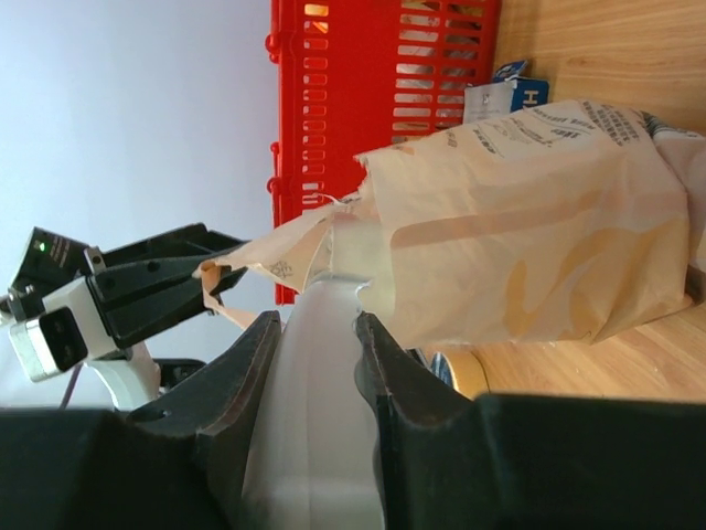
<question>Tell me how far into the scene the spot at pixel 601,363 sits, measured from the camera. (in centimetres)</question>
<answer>36.9 centimetres, roughly.</answer>
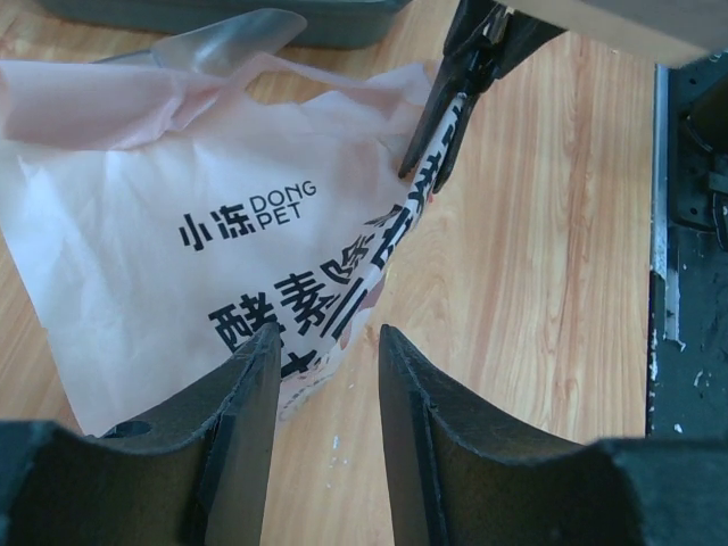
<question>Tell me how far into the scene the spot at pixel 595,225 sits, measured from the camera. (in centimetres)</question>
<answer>41.3 centimetres, roughly.</answer>
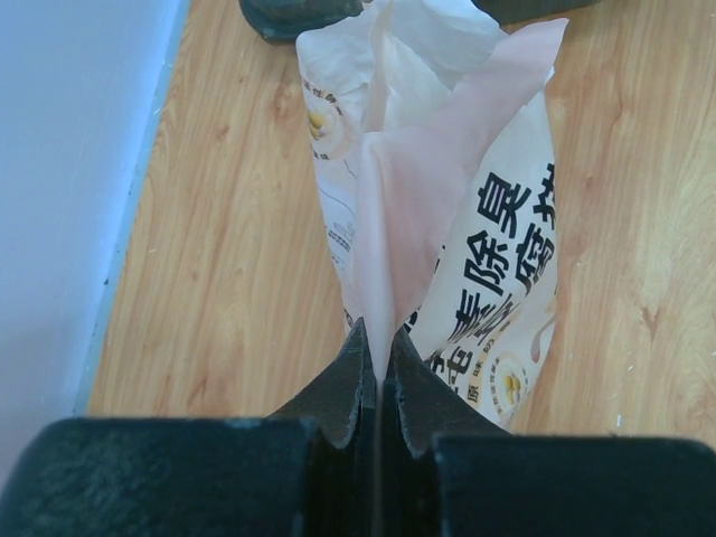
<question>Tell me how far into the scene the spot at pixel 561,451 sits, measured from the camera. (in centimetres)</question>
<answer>3.2 centimetres, roughly.</answer>
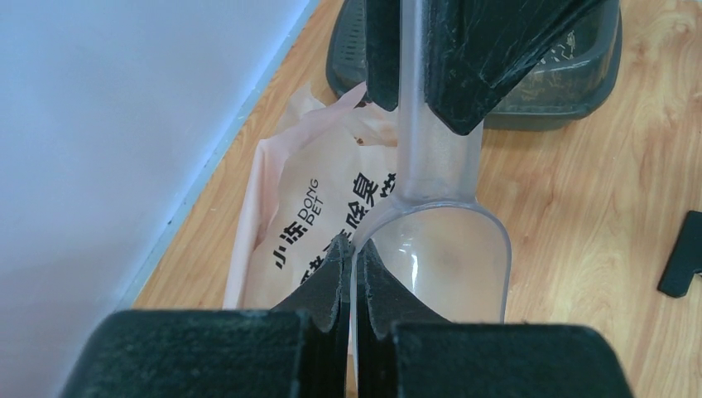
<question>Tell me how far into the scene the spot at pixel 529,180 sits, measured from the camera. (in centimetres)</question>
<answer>44.5 centimetres, roughly.</answer>
